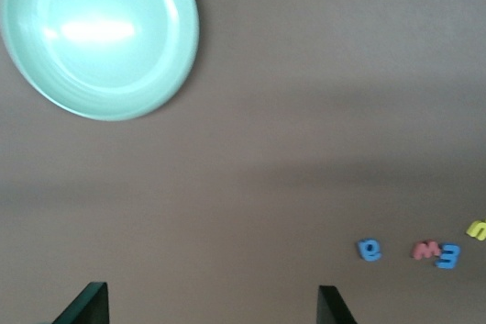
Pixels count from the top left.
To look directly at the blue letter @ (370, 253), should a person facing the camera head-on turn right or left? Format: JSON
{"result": "left"}
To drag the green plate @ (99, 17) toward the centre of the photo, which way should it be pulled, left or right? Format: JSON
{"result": "right"}
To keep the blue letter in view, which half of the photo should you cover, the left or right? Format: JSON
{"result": "left"}
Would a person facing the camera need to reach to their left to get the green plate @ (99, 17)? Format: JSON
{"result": "no"}
